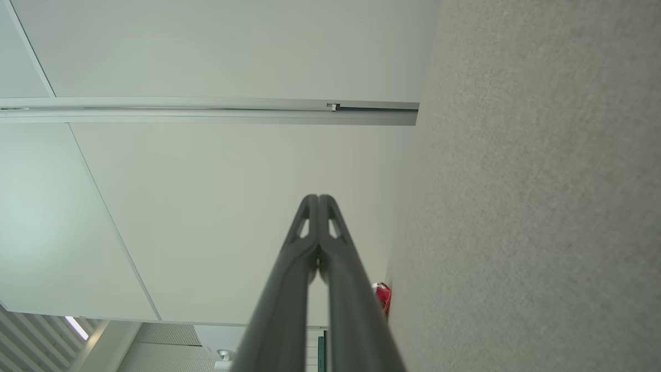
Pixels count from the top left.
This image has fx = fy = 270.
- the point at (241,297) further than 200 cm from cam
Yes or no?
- No.
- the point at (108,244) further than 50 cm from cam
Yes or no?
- Yes.
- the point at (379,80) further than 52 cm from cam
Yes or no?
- Yes.
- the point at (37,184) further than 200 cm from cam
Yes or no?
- No.
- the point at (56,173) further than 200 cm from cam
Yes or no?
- No.
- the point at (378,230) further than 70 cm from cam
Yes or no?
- Yes.
